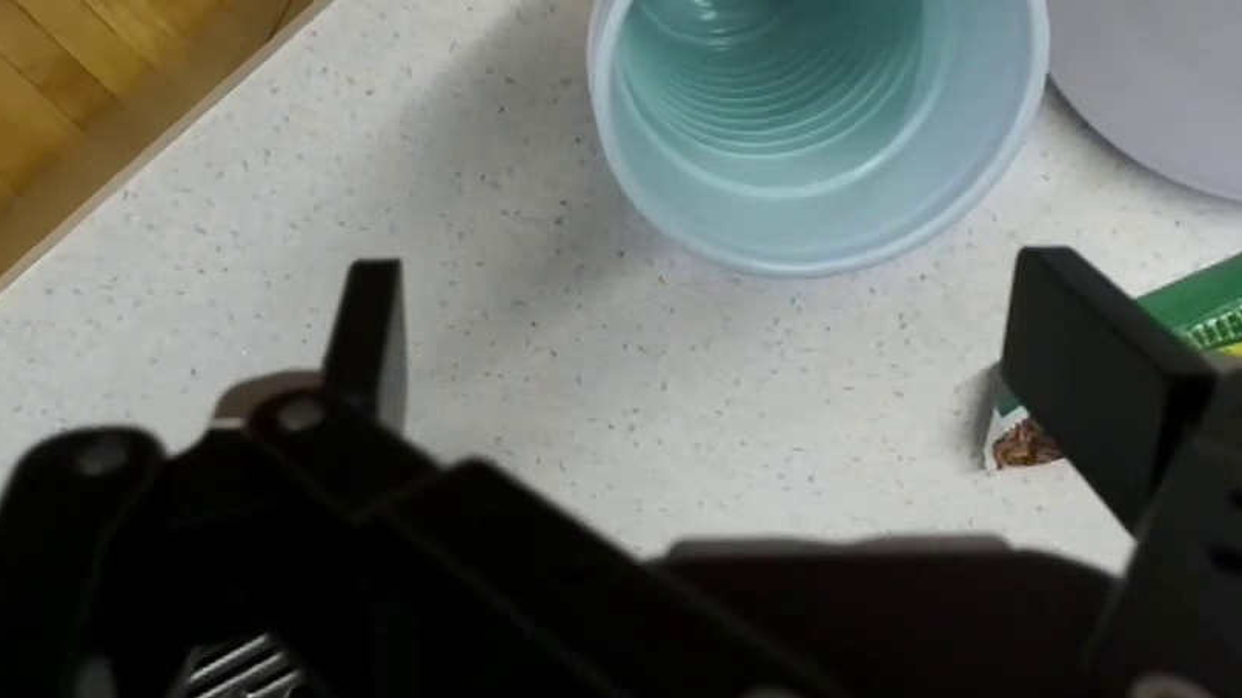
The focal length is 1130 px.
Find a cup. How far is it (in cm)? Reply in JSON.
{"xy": [816, 28], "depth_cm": 32.4}
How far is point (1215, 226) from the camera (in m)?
0.393
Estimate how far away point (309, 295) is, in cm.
41.4
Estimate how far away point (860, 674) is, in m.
0.083
